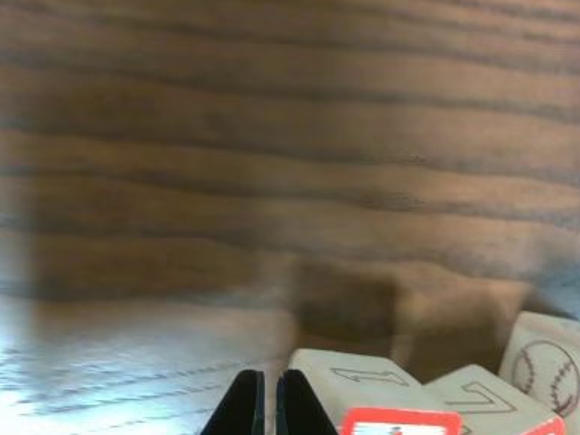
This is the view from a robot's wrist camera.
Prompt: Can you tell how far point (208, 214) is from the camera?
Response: In camera coordinates, point (208, 214) has a depth of 11.3 centimetres.

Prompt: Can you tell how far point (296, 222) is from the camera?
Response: In camera coordinates, point (296, 222) has a depth of 12.1 centimetres.

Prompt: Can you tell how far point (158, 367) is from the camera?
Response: In camera coordinates, point (158, 367) has a depth of 11.4 centimetres.

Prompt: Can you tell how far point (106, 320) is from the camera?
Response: In camera coordinates, point (106, 320) has a depth of 10.9 centimetres.

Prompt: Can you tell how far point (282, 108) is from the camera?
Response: In camera coordinates, point (282, 108) has a depth of 11.6 centimetres.

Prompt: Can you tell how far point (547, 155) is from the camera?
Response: In camera coordinates, point (547, 155) has a depth of 14.5 centimetres.

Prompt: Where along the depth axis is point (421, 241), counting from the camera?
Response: Along the camera's viewing axis, point (421, 241) is 13.4 centimetres out.

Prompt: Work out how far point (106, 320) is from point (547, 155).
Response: The direct distance between point (106, 320) and point (547, 155) works out to 12.8 centimetres.

